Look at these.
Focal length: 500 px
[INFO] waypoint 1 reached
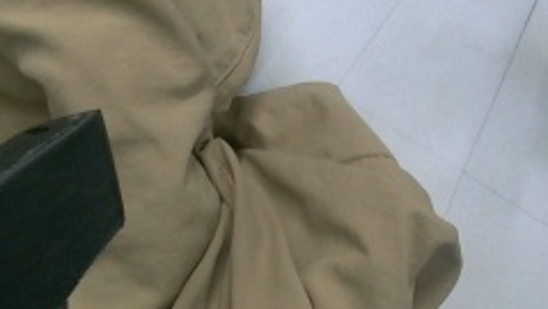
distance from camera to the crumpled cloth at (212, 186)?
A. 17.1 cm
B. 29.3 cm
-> A.
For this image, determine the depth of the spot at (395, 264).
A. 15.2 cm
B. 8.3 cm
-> A.
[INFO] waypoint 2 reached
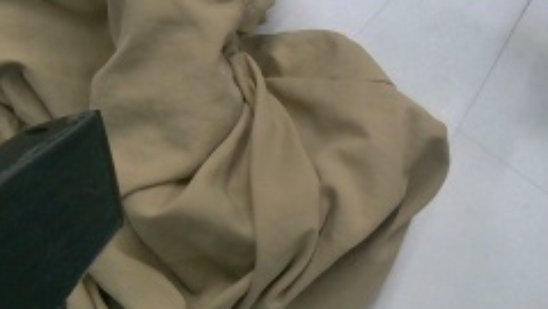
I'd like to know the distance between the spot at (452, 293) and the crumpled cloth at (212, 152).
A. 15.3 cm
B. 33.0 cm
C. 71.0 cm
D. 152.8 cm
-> A.
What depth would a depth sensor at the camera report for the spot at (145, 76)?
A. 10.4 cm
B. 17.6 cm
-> B.
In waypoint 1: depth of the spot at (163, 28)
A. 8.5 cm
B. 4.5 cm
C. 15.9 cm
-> C.
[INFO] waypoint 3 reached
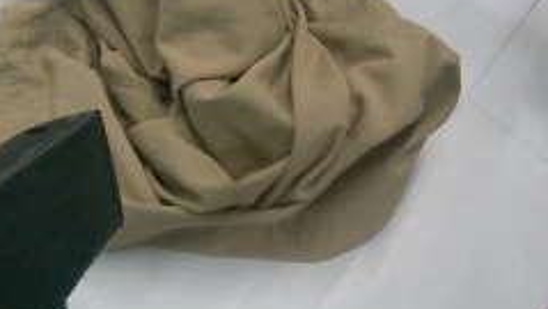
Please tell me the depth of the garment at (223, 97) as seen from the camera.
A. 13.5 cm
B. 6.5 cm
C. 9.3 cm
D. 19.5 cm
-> D.
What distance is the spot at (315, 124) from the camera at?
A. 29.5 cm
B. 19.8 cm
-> B.
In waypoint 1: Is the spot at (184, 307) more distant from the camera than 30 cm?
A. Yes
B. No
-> B.
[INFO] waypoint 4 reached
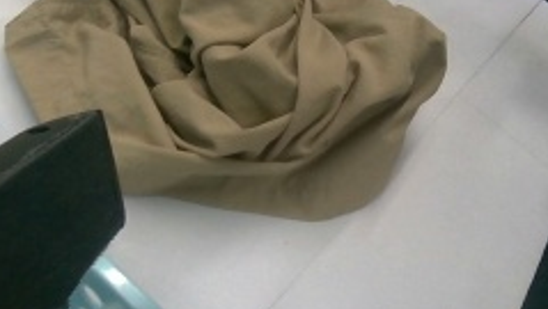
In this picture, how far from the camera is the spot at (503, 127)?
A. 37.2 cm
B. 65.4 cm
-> A.
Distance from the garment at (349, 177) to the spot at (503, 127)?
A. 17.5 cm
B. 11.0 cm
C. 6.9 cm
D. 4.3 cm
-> A.
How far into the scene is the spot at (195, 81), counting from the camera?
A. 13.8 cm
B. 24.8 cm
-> B.
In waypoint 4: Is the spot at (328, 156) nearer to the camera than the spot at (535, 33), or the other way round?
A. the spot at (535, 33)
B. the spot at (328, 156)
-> B.
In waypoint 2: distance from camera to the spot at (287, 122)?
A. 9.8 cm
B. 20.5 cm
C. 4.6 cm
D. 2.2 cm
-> B.
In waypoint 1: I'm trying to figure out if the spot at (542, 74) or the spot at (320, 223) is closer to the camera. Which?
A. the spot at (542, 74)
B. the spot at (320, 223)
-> B.
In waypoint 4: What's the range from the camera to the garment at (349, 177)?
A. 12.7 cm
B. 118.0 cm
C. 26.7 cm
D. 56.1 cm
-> C.
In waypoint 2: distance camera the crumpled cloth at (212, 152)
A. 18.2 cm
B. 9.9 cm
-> A.
